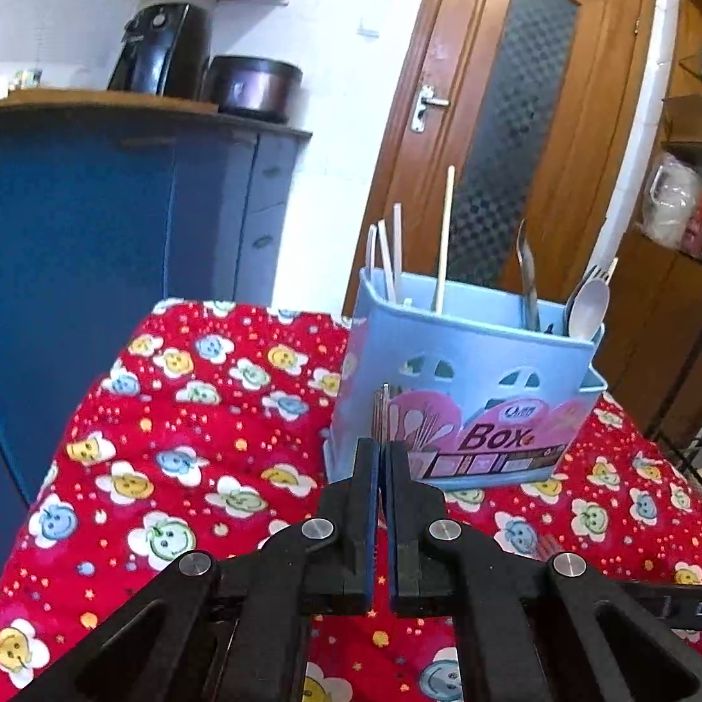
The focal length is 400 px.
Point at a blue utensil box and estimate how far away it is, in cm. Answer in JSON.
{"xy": [491, 398], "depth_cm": 22.9}
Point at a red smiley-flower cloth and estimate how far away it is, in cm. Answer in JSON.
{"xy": [195, 445], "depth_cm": 25.8}
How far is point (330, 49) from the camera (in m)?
1.112
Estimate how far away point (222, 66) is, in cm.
88.6
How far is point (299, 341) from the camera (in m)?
0.412
